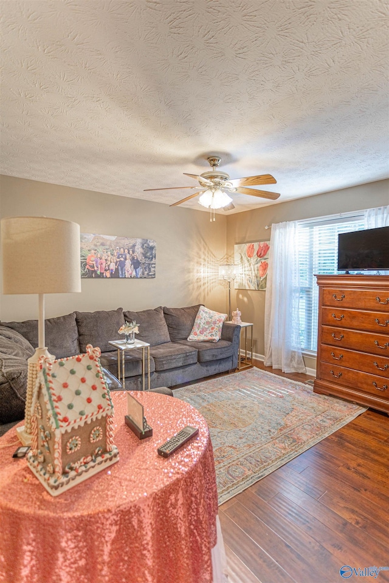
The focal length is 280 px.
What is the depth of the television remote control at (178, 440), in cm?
103.1
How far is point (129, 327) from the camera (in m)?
3.197
